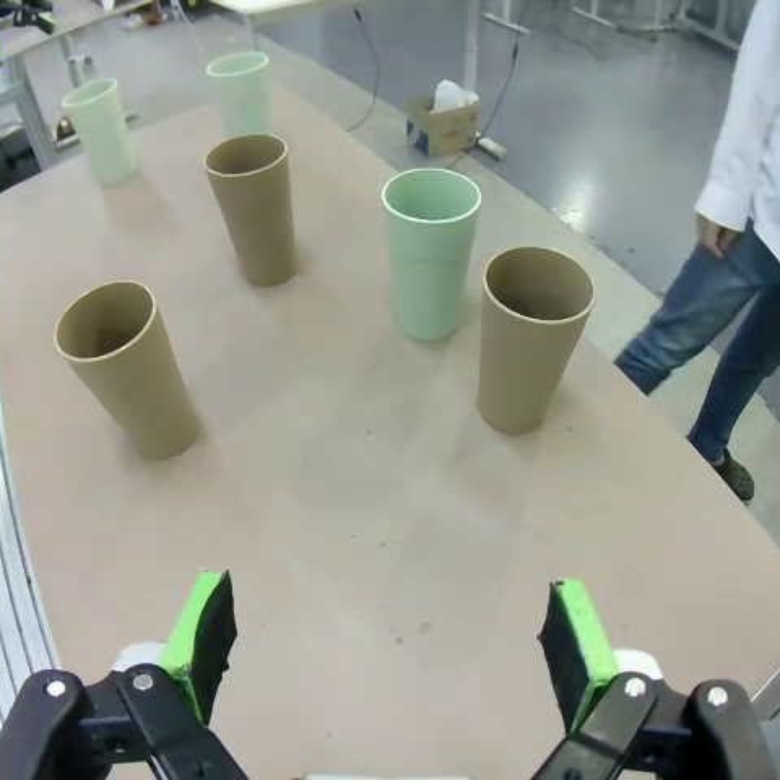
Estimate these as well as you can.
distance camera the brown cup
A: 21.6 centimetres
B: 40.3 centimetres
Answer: B
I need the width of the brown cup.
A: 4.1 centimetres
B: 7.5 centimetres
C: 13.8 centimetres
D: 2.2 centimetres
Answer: B
